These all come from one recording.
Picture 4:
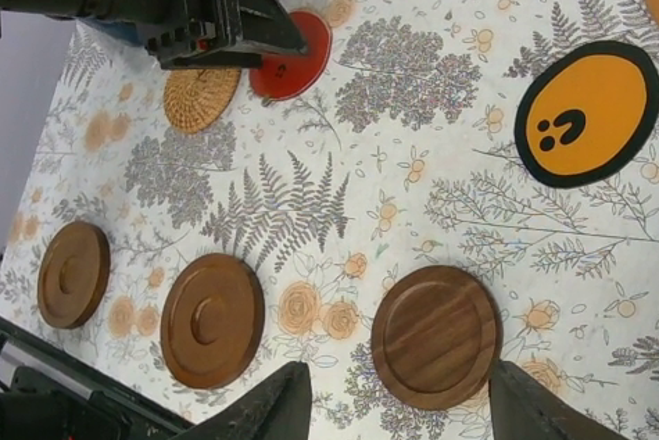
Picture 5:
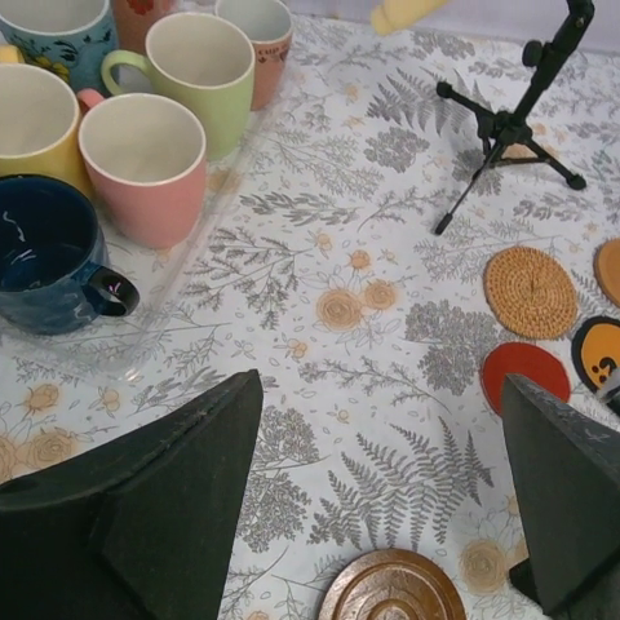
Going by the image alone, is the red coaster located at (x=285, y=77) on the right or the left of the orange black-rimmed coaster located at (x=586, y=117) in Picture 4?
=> left
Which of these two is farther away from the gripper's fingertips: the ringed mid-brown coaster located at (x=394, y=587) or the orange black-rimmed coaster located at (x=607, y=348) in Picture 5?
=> the orange black-rimmed coaster
